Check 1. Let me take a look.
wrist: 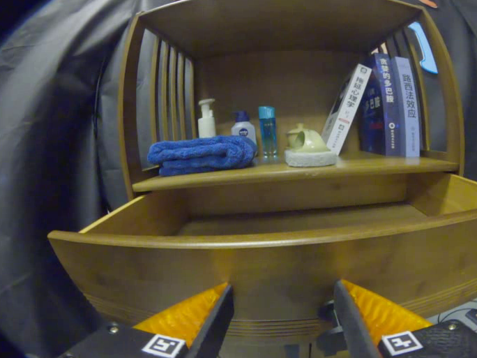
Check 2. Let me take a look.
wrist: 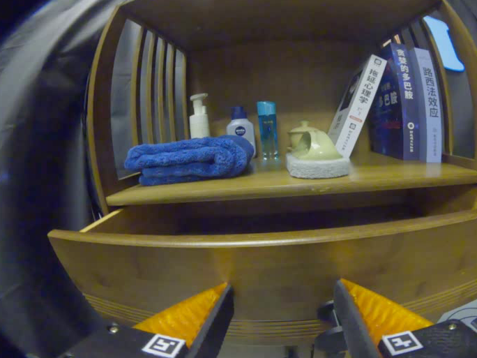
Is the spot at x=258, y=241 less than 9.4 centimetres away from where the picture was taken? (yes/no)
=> no
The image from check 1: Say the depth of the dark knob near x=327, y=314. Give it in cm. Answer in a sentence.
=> I'd estimate 12.8 centimetres.
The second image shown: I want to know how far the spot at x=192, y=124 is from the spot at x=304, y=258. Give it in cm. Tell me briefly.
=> Close to 45.4 centimetres.
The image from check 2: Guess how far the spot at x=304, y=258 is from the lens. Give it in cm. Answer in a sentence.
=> I'd say 12.8 centimetres.
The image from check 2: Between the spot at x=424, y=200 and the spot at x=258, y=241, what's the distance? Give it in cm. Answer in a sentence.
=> My estimate is 37.0 centimetres.
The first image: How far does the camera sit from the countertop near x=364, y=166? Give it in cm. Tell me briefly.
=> Around 28.1 centimetres.
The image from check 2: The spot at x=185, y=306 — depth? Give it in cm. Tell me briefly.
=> About 10.6 centimetres.
